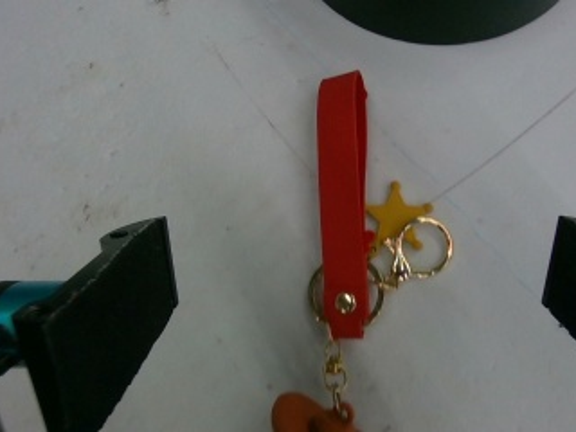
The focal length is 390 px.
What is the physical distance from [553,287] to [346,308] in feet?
0.229

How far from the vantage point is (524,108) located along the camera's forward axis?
0.164 m

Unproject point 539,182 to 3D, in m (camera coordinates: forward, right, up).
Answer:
(0.155, 0.104, 0.014)

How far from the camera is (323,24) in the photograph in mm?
189

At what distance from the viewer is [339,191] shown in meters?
0.149

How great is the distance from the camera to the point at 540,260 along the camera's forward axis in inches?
5.78

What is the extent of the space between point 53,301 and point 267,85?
0.144 metres

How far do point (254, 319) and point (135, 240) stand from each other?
85 mm

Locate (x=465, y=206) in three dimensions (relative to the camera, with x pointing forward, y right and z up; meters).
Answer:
(0.156, 0.073, 0.004)

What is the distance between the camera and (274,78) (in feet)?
0.604

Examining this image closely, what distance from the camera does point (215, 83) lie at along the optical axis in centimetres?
18.7

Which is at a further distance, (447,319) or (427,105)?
(427,105)

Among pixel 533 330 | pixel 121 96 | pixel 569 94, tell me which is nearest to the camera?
pixel 533 330

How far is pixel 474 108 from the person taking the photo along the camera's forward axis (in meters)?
0.167

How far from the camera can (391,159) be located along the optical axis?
16.6 centimetres

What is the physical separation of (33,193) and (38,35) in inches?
3.44

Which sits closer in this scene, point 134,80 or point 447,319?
point 447,319

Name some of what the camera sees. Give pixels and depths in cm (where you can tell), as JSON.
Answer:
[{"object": "red strap", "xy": [342, 193], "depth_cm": 14.8}, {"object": "gold ring", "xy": [378, 305]}, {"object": "yellow star", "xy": [396, 215], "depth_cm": 15.8}, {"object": "orange charm", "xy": [310, 420]}]
